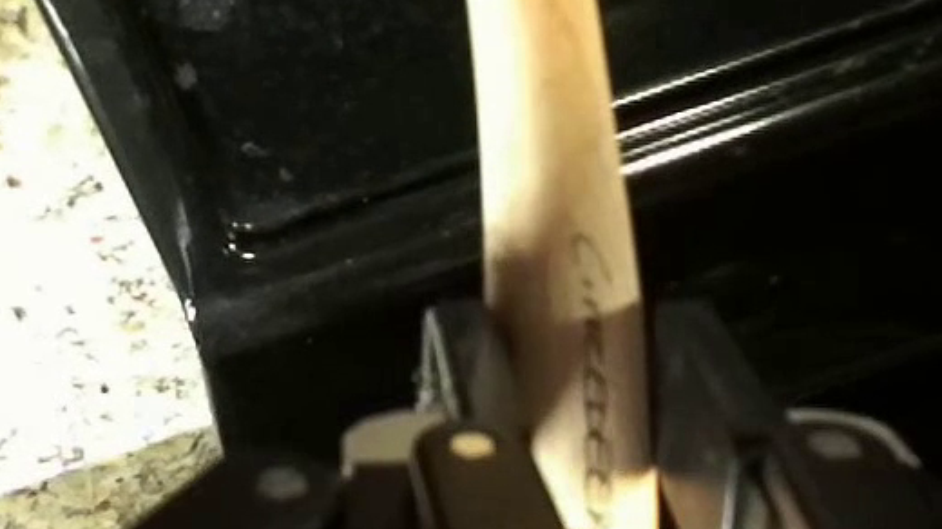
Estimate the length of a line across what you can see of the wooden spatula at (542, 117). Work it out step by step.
True span ≈ 1.6 cm
Edge pixels: (478, 126), (610, 108)
Span in pixels = √((610 - 478)² + (126 - 108)²) = 133 px
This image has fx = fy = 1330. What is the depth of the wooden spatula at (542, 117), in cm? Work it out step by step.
Distance = focal length × true span / span in pixels = 1330 × 1.6 / 133 = 16.0 cm
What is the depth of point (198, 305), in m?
0.377
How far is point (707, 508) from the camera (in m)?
0.143
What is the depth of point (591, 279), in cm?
16.0
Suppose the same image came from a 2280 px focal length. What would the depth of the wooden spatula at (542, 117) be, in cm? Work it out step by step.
Distance = focal length × true span / span in pixels = 2280 × 1.6 / 133 = 27.4 cm
